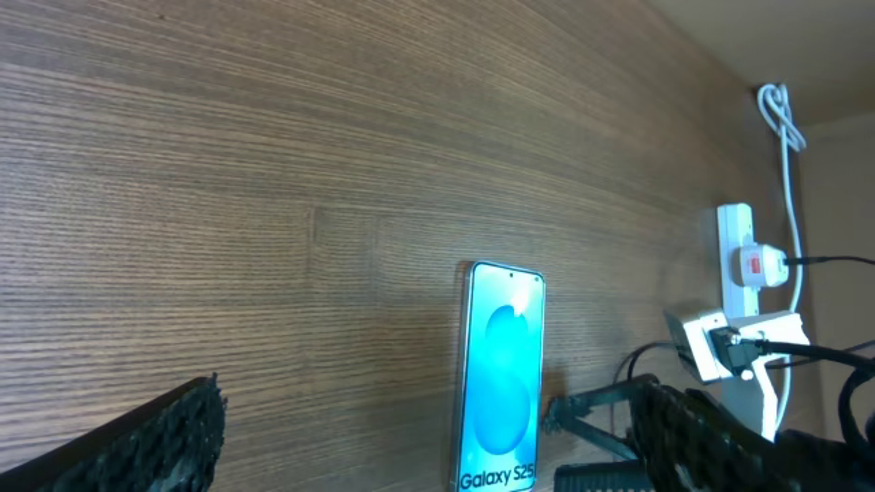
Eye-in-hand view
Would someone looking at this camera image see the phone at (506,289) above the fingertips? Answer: yes
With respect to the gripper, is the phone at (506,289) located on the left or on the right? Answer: right
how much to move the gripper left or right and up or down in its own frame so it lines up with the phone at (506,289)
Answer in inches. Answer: 1.8 right; 3.2 down
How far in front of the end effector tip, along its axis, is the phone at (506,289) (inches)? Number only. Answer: 7.2
